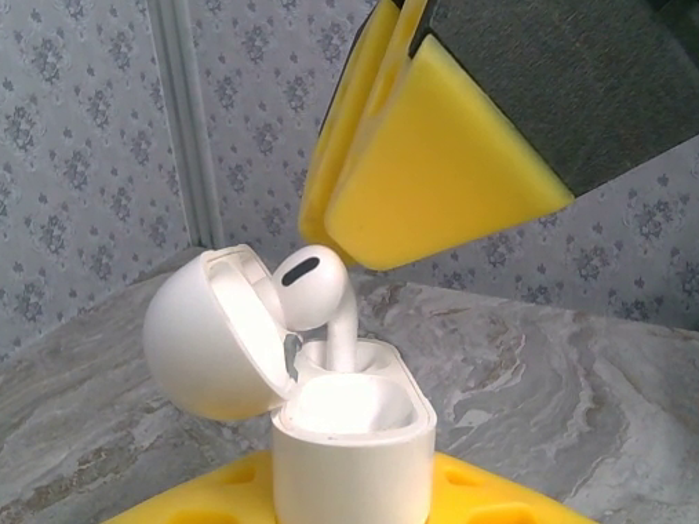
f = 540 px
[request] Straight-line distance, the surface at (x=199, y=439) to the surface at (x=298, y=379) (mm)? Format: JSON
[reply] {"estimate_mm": 436}
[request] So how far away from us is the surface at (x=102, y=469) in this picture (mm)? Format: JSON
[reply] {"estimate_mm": 442}
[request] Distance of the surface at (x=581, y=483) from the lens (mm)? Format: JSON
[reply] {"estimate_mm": 414}
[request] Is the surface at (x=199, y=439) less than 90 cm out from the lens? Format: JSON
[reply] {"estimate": true}
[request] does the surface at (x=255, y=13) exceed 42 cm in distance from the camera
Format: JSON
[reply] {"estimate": true}
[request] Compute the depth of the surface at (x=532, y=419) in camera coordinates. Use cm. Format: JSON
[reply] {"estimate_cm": 48.0}
